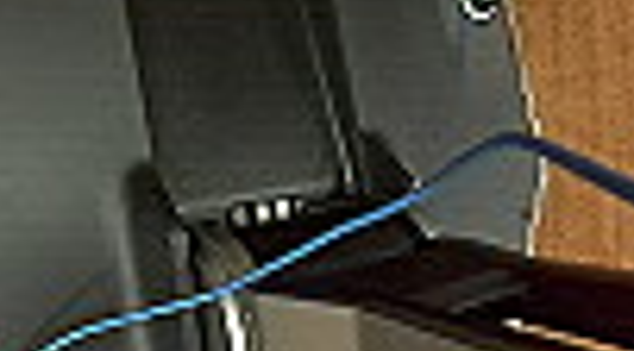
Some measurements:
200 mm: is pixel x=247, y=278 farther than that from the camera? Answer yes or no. Yes.
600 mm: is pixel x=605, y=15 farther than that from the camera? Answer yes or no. Yes.
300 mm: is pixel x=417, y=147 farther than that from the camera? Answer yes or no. Yes.
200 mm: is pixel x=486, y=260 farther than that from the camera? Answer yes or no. Yes.
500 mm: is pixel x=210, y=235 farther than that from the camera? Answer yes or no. No.
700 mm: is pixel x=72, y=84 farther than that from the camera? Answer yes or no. No.
